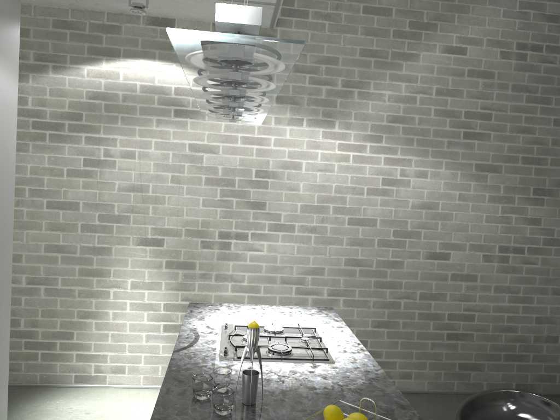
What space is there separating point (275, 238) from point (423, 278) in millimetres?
1328

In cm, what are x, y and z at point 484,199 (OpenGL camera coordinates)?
(177, 9, -420)

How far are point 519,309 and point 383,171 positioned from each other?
1746 mm

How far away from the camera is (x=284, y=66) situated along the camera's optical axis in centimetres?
123

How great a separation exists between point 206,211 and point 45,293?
1431 millimetres

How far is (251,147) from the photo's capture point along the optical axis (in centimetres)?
396

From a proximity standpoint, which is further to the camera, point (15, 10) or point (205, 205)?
point (205, 205)

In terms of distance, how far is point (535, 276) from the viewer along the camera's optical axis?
4288mm

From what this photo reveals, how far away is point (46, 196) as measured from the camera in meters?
3.82

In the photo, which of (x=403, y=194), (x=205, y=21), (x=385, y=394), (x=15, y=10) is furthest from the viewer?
(x=403, y=194)

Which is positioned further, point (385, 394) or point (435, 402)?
point (435, 402)

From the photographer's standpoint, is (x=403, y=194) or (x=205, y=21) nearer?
(x=205, y=21)

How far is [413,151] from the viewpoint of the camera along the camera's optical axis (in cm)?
411

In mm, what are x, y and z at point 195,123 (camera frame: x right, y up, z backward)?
(-681, 698, -3907)

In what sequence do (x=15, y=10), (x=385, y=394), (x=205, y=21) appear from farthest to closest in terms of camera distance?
1. (x=205, y=21)
2. (x=15, y=10)
3. (x=385, y=394)

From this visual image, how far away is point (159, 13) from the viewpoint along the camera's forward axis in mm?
3758

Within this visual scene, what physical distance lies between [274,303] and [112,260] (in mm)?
1363

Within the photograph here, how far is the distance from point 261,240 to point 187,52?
9.64 ft

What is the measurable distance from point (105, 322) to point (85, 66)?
6.71 ft

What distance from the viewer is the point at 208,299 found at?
400 cm

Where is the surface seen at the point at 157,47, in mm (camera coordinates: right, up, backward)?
(-972, 1284, -3840)

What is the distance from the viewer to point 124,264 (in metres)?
3.91

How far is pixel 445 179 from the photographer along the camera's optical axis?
4.15 meters
